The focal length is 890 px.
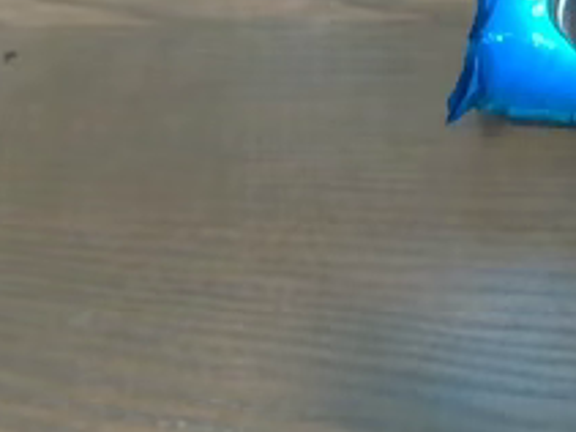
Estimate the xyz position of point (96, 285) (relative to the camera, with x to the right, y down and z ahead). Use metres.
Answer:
(-0.058, 0.021, 0.269)

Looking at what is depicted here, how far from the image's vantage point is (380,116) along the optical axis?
0.289 m

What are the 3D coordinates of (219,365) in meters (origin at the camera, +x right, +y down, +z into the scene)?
(-0.019, 0.041, 0.245)

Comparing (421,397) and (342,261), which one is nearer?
(421,397)

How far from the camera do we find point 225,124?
0.299 m

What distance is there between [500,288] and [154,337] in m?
0.097

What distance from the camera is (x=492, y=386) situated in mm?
228

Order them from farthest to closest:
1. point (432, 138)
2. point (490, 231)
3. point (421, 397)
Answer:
point (432, 138) > point (490, 231) > point (421, 397)

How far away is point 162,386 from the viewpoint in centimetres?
24.4

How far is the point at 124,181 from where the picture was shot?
0.291 m

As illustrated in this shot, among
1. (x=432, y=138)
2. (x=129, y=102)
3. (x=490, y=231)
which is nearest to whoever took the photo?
(x=490, y=231)

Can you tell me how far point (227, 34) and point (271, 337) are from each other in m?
0.130

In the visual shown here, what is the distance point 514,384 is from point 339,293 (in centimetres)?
5.3

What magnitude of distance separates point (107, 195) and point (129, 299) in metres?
0.043

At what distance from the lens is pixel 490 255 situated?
0.822 ft

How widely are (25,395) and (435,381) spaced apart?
11.4 cm

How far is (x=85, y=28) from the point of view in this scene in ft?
1.127

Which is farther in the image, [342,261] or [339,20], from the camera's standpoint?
[339,20]

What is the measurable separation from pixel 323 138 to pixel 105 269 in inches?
3.19

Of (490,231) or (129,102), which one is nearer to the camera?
(490,231)

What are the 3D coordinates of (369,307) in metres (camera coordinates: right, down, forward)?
(0.022, 0.025, 0.248)

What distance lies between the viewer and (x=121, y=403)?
24.3 centimetres

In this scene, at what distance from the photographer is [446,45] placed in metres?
0.302
